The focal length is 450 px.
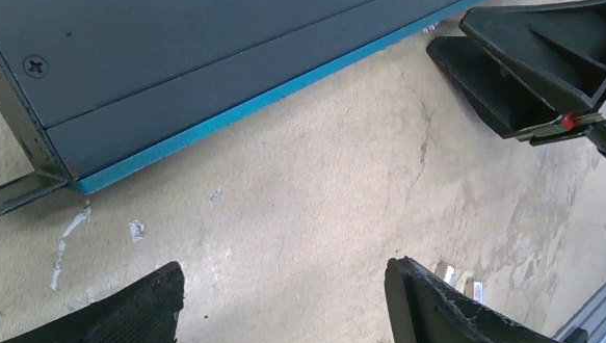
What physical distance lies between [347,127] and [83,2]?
15.1 centimetres

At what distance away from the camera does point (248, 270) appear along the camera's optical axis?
210mm

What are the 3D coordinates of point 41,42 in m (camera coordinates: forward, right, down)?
(0.114, -0.065, -0.032)

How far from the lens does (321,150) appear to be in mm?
235

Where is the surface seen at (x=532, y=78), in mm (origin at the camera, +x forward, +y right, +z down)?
(239, 124, -50)

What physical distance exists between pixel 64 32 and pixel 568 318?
0.559 metres

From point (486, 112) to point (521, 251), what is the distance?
0.543 feet

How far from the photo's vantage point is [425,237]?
299 millimetres

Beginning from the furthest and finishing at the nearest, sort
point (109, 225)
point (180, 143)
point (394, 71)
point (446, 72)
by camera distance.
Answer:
1. point (446, 72)
2. point (394, 71)
3. point (109, 225)
4. point (180, 143)

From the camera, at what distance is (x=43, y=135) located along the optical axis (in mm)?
116

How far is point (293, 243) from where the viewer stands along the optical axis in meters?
0.227

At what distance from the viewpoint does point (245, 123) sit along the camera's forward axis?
0.670 ft

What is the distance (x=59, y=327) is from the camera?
8.8cm

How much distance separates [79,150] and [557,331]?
20.62 inches

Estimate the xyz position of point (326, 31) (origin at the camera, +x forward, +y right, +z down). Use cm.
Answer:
(17.5, 0.9, -5.4)

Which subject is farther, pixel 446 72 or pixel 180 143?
pixel 446 72

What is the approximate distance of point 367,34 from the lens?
0.189 metres

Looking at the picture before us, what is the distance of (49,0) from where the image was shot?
0.115 metres

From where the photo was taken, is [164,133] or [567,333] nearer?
[164,133]

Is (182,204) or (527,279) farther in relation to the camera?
(527,279)

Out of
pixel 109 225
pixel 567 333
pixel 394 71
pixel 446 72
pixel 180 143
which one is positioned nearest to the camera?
pixel 180 143

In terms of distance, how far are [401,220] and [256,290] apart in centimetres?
11.3
